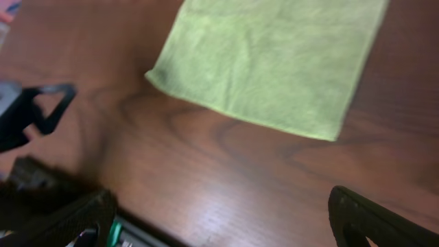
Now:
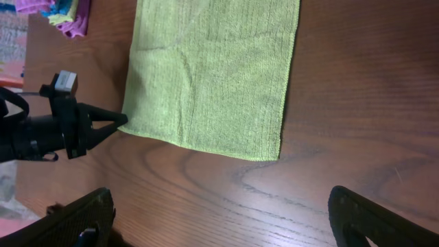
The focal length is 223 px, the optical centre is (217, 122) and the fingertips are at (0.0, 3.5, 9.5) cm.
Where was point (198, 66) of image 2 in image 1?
[261, 40]
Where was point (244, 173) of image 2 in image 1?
[293, 149]
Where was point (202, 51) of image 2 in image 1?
[269, 27]
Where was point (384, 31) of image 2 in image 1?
out of view
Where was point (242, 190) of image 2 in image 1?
[287, 166]
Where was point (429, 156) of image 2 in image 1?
out of view
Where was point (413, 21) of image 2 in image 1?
out of view
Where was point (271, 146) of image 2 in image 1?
[332, 127]
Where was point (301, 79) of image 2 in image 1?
[373, 73]
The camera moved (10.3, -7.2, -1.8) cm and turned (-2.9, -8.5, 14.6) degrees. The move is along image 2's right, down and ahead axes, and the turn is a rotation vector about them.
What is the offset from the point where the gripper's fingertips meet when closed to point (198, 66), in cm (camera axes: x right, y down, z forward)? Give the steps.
Match in image 1: (261, 40)
Lens distortion: small
Without the rotation = (261, 40) rotated by (2.9, 8.5, -14.6) degrees = (272, 11)
Disparity in x = 272 - 198 = 74 px
Pixels from centre = 272 - 217 = 55 px
Depth = (focal length * move right - pixels from centre * move ahead) / disparity = (223 * 10.3 - 55 * (-1.8)) / 74 = (2296.9 - (-99)) / 74 = 2395.9 / 74 = 32.4 cm
Right of the camera = (x - centre x) * depth / focal length = (198 - 217) * 32.4 / 223 = -2.8 cm
Down from the camera = (y - centre y) * depth / focal length = (66 - 122) * 32.4 / 223 = -8.1 cm
Offset = (right, down, depth) - fingertips = (-2.8, -8.1, 32.4) - (0.0, 3.5, 9.5) = (-2.8, -11.6, 22.9) cm
Would closing now pinch that exact spot? no
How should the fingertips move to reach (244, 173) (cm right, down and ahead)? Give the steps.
Match in image 1: (293, 149)
Lens distortion: small
Without the rotation = (293, 149) rotated by (2.9, 8.5, -14.6) degrees = (335, 113)
Disparity in x = 335 - 244 = 91 px
Pixels from centre = 335 - 217 = 118 px
Depth = (focal length * move right - pixels from centre * move ahead) / disparity = (223 * 10.3 - 118 * (-1.8)) / 91 = (2296.9 - (-212.4)) / 91 = 2509.3 / 91 = 27.6 cm
Right of the camera = (x - centre x) * depth / focal length = (244 - 217) * 27.6 / 223 = 3.3 cm
Down from the camera = (y - centre y) * depth / focal length = (173 - 122) * 27.6 / 223 = 6.3 cm
Offset = (right, down, depth) - fingertips = (3.3, 6.3, 27.6) - (0.0, 3.5, 9.5) = (3.3, 2.8, 18.1) cm
Would closing now pinch that exact spot? no
